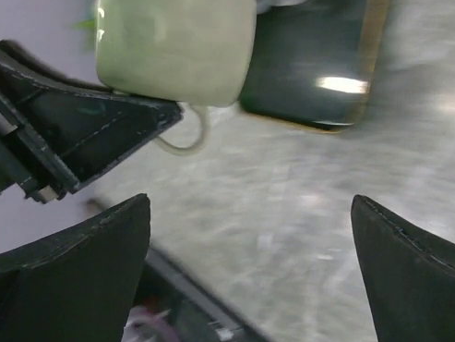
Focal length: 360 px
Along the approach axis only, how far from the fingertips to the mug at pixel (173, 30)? 9.7 cm.
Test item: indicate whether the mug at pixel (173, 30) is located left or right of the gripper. Left.
